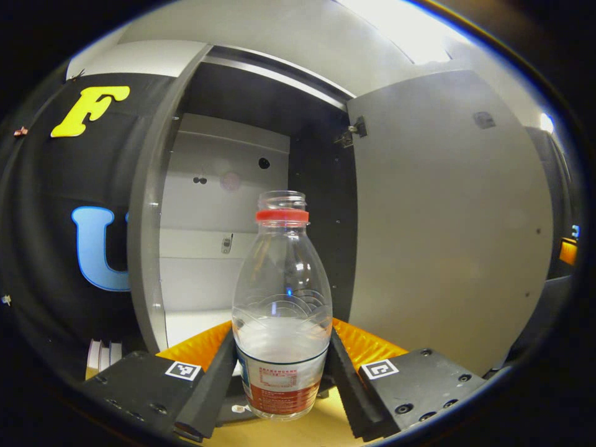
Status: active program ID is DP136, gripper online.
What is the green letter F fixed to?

The F is yellow, and it's on a dark cloth.

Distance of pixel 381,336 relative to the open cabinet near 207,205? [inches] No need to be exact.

20 in

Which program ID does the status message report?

The status message reports program ID DP136.

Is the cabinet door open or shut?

Open

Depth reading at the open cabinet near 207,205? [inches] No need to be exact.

18 in

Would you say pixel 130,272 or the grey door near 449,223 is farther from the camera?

the grey door near 449,223

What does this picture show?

A robotic gripper holds a clear plastic bottle in front of a cabinet, with large colourful letters on a dark cloth to the left.

